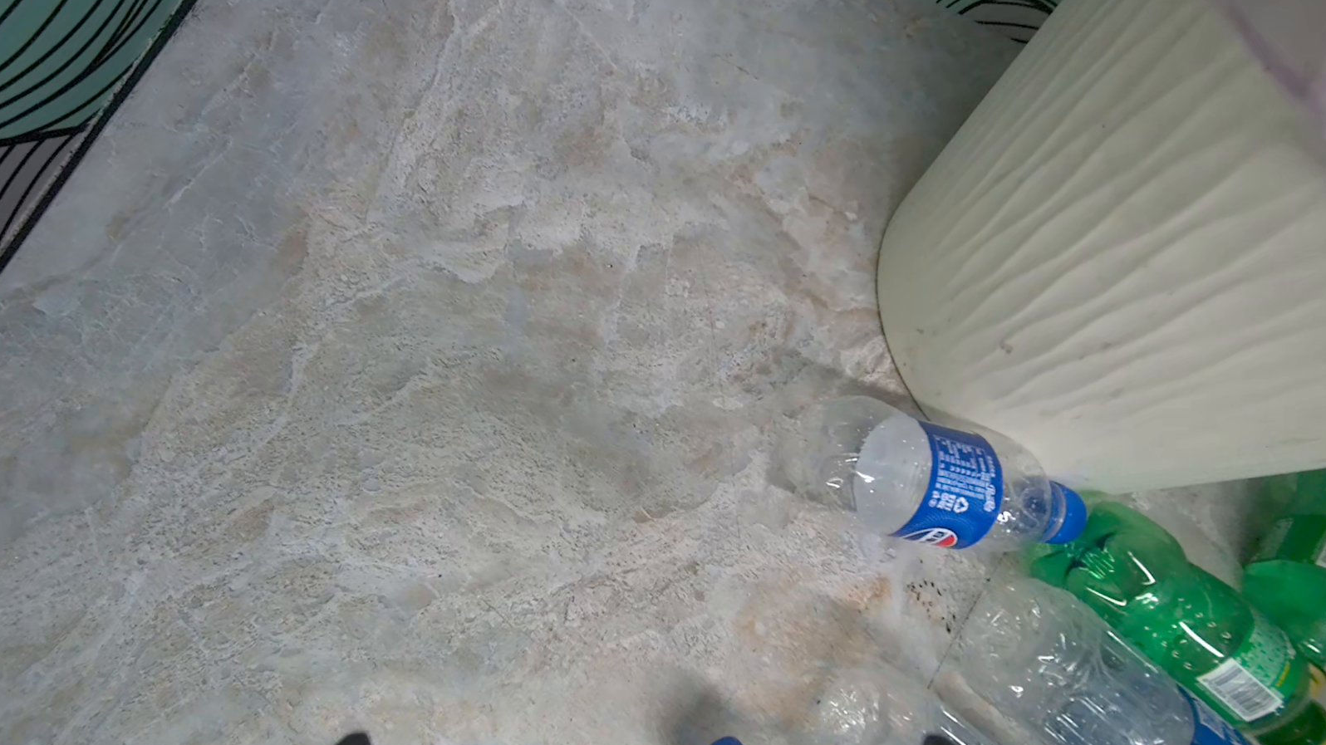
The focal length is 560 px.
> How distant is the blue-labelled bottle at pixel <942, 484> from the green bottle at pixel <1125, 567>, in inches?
Around 4.3 inches.
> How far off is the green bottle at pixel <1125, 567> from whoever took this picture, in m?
0.274 meters, roughly.
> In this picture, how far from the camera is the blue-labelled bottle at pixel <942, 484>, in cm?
Close to 25.6 centimeters.
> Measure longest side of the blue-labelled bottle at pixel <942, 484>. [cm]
15.7 centimeters end to end.
